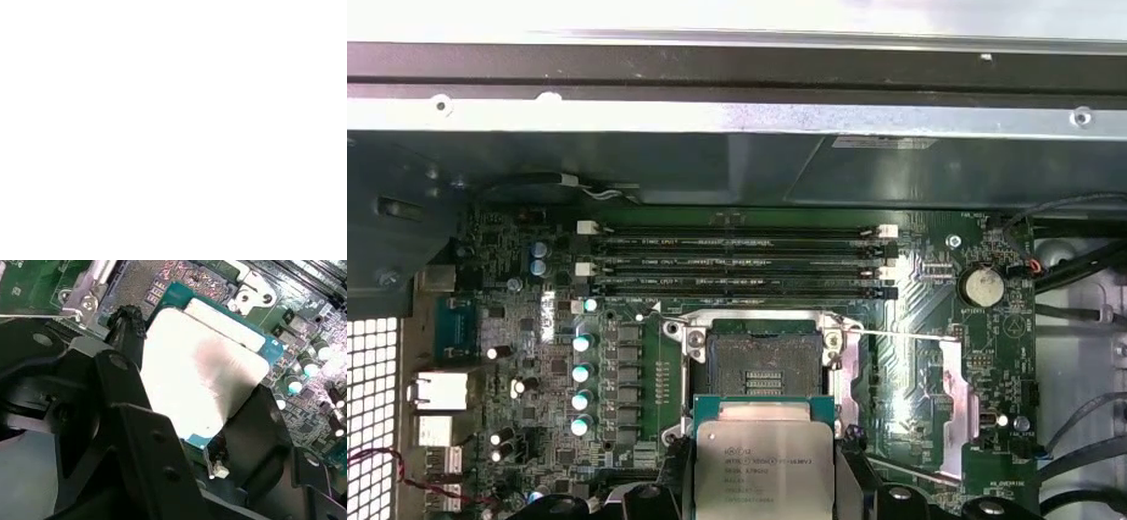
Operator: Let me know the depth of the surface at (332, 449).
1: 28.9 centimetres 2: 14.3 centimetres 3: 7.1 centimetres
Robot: 1
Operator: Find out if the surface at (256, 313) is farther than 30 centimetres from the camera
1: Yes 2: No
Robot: 2
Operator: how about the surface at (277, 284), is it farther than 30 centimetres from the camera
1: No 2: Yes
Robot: 1
